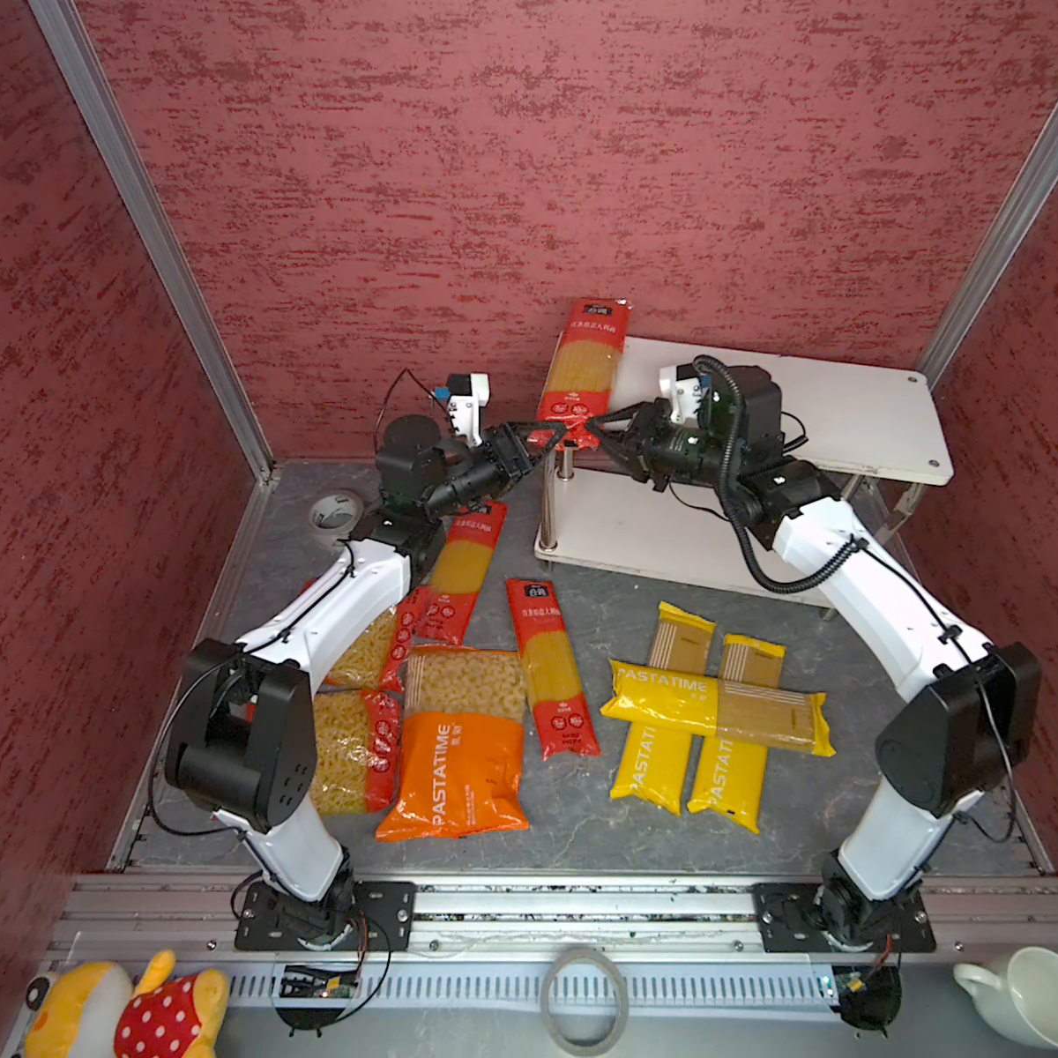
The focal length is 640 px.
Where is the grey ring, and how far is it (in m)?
(584, 951), 0.745 m
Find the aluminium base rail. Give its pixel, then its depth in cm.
(475, 943), 74.1 cm
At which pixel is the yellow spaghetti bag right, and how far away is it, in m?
(728, 776), 0.847 m
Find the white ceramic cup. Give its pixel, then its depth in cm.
(1035, 1004), 69.9 cm
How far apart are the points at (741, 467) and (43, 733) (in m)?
0.819
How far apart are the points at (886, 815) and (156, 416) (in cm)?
103.4
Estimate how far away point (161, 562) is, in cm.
94.4
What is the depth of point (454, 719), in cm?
86.7
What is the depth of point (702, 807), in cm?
82.2
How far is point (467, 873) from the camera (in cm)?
80.8
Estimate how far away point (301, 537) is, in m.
1.109
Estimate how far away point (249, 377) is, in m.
1.121
